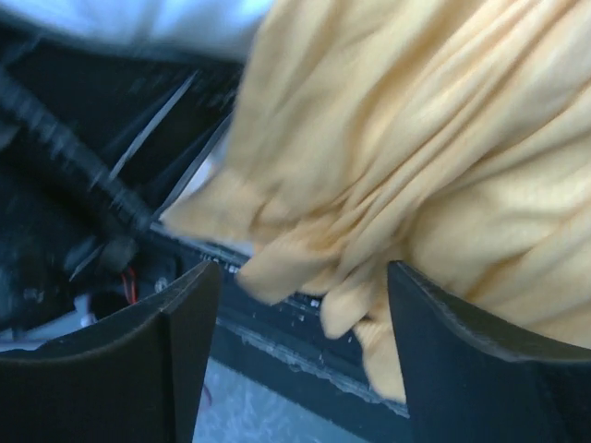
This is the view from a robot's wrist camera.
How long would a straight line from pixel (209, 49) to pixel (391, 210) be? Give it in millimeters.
84 millimeters.
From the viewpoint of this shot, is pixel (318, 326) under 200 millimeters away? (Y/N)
N.
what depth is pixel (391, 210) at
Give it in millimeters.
135 millimeters.
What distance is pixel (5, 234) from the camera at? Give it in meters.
0.117 meters.
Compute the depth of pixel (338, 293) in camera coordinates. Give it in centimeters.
17.5 centimeters.
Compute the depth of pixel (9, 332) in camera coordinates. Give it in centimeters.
33.6 centimeters.
